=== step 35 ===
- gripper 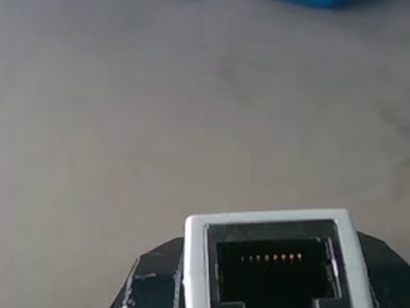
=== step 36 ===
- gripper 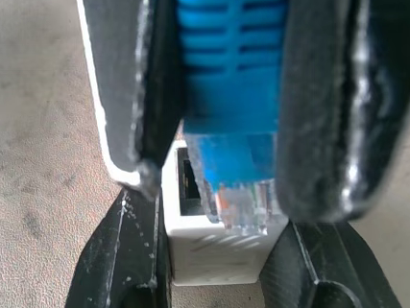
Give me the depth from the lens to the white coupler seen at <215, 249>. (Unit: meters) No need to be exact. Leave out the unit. 0.07
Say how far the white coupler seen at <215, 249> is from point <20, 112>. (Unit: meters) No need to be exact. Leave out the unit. 0.08
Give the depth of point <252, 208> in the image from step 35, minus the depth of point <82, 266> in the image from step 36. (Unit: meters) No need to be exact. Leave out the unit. 0.06
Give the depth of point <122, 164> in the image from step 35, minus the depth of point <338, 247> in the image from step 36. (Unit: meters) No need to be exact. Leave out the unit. 0.06
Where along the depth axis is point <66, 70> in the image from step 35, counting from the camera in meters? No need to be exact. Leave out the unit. 0.15
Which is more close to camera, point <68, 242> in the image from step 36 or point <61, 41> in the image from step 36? point <68, 242> in the image from step 36
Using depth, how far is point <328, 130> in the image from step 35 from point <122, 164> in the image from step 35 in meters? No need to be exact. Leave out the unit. 0.05
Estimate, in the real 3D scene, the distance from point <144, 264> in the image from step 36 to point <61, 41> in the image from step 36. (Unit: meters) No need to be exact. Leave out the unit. 0.10
